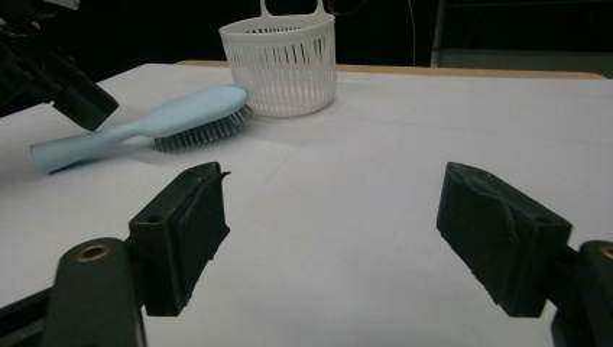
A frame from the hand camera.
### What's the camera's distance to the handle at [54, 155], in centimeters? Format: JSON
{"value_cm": 31.3}

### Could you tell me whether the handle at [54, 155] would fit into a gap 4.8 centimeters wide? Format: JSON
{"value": true}

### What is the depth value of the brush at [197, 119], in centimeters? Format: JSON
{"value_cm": 31.1}

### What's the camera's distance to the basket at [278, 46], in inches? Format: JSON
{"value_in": 12.2}

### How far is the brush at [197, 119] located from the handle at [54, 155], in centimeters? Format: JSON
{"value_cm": 15.0}

